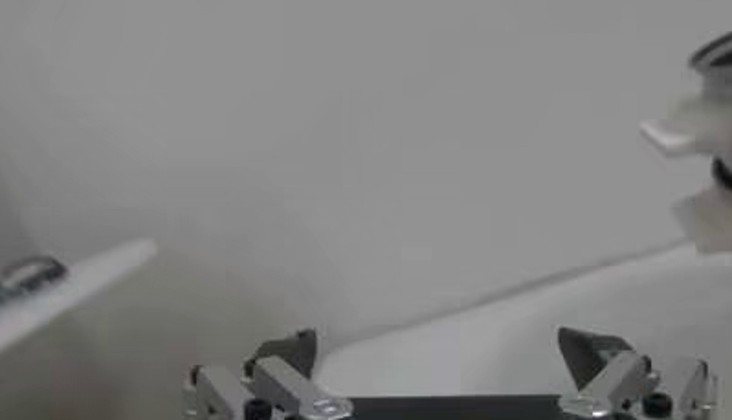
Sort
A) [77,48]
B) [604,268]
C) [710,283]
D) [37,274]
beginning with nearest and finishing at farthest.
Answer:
[710,283] → [37,274] → [604,268] → [77,48]

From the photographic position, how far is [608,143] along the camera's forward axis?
2.052 feet

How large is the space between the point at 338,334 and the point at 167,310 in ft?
0.712

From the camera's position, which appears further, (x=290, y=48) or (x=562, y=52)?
(x=290, y=48)

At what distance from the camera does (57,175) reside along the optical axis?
74.7cm

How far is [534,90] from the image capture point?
62.4 cm

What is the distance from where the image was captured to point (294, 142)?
685 mm

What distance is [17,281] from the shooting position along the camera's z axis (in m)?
0.604

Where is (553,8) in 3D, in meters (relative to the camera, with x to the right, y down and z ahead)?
(0.191, -0.206, 0.598)

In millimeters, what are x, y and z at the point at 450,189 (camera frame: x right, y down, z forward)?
(95, -23, 669)

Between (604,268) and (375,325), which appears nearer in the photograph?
(604,268)

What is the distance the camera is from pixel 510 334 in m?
0.598

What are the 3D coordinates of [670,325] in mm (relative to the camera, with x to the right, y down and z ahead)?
(262, 99, 501)

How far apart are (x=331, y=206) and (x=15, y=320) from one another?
0.328 meters

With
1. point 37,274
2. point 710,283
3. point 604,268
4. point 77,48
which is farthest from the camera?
point 77,48

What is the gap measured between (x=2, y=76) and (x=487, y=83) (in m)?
0.560

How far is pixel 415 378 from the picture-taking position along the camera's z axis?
58.8 cm

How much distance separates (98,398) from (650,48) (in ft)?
2.624

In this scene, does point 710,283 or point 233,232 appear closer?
point 710,283

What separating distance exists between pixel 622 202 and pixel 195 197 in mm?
487

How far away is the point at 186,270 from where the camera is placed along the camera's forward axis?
75.1 cm

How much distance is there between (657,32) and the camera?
58.7 cm

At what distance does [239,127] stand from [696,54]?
0.478 metres
